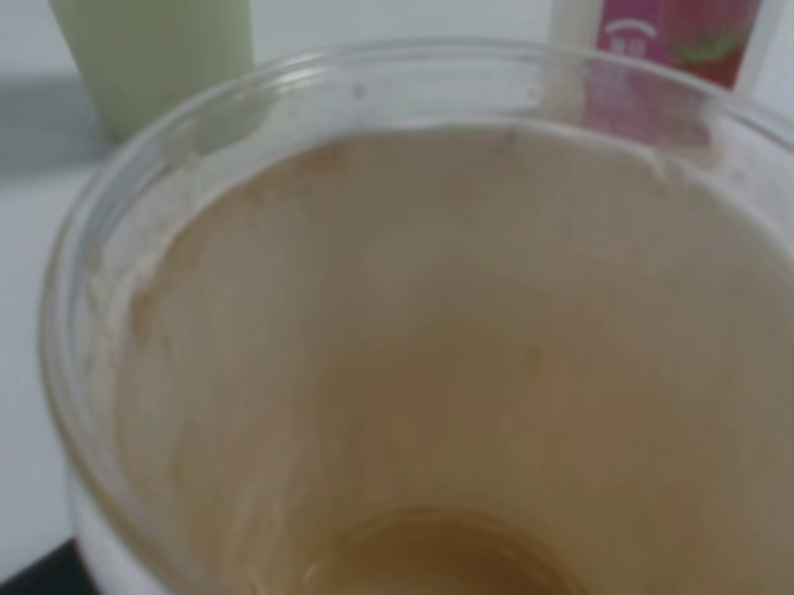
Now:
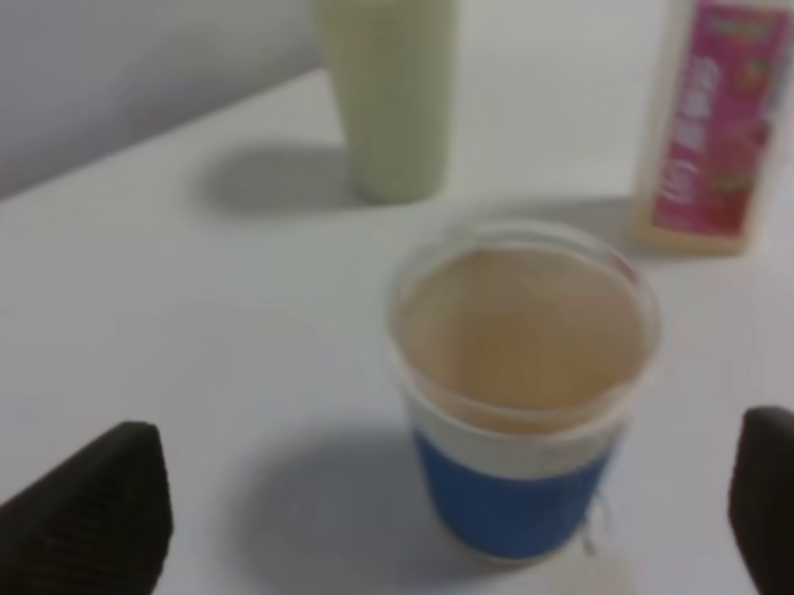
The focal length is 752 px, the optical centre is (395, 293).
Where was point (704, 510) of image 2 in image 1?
out of view
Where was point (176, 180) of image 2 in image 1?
out of view
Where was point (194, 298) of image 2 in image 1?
out of view
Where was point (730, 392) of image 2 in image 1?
out of view
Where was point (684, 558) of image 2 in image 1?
out of view
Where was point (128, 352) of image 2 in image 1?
out of view
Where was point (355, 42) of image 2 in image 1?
out of view
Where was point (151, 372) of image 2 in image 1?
out of view
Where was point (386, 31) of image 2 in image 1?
out of view
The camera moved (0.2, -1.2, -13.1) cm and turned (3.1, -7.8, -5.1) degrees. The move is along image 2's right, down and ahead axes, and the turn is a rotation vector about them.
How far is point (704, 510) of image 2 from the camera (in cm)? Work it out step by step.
Same point in image 1: out of view, so can't triangulate
Depth by eye ≈ 23.2 cm
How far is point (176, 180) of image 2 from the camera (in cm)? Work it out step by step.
Same point in image 1: out of view, so can't triangulate
Depth by eye ≈ 40.2 cm
